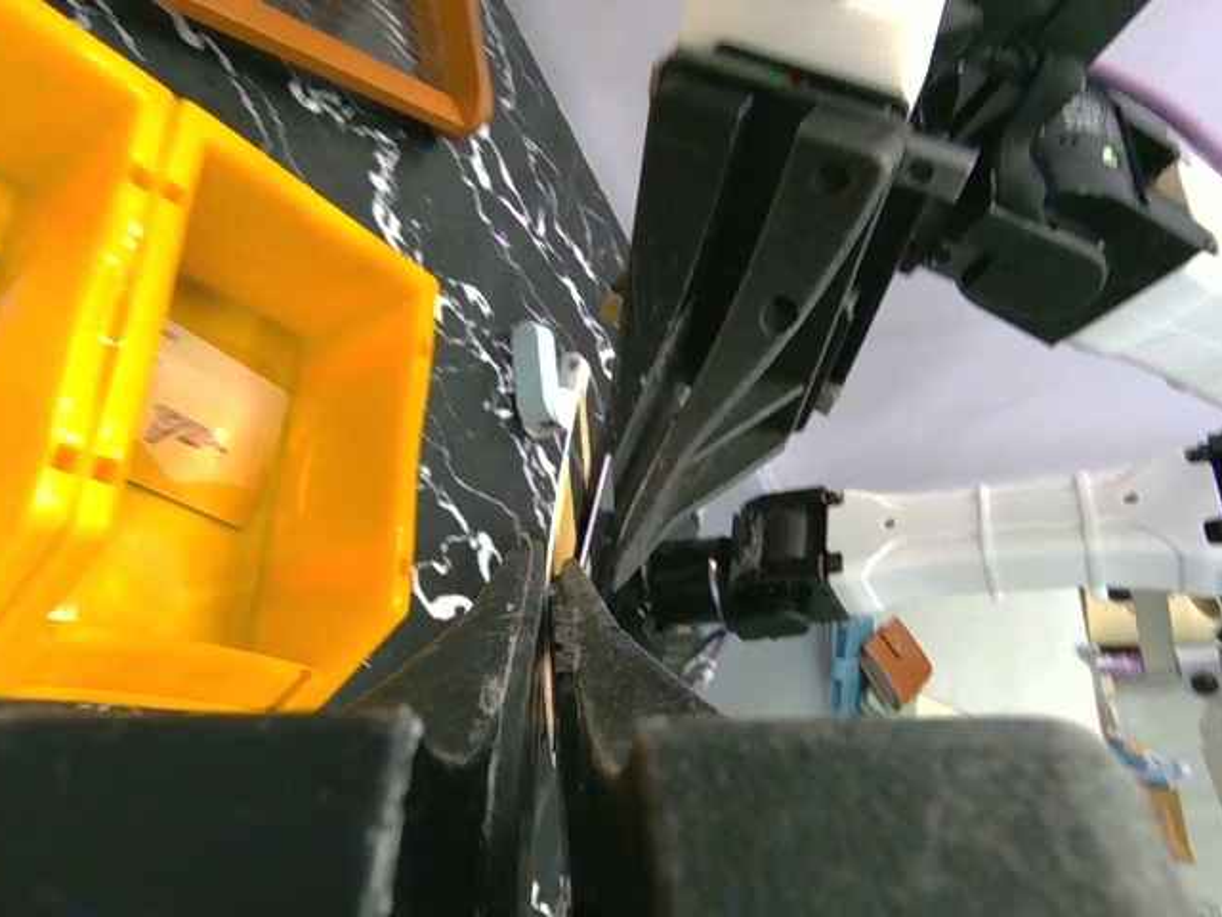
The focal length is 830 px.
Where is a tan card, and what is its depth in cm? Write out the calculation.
Location: (214, 415)
Edges: (191, 506), (228, 358)
Size in the image = sqrt((228 - 191)^2 + (506 - 358)^2) = 153 px
Actual size ≈ 6.3 cm
Depth = focal length * actual size / size in the image = 830 * 6.3 / 153 = 34.2 cm
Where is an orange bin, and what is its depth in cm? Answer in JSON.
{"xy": [224, 612], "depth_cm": 32.1}
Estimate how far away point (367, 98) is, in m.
0.444
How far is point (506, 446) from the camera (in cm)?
49.6
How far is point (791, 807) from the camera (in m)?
0.031
